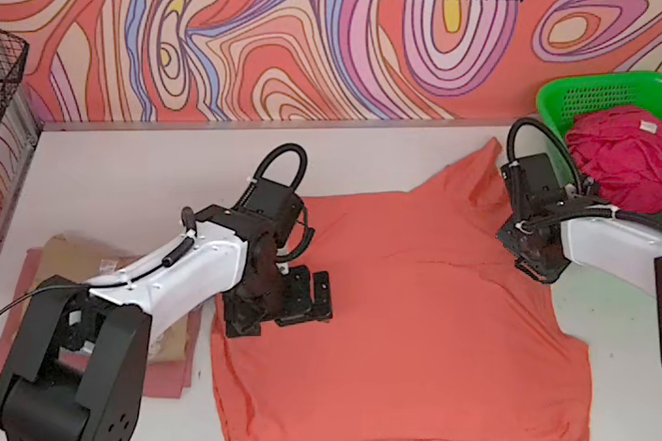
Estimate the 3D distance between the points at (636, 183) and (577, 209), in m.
0.382
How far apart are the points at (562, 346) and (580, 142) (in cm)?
35.0
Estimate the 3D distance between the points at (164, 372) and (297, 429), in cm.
19.2
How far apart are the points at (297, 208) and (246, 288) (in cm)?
11.2
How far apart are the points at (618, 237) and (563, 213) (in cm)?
9.1
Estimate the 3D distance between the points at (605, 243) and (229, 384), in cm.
51.4
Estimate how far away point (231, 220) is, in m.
0.706
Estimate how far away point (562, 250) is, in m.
0.759
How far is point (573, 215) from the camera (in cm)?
74.3
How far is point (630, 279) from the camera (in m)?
0.659
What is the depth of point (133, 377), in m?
0.515
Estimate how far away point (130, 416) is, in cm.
53.0
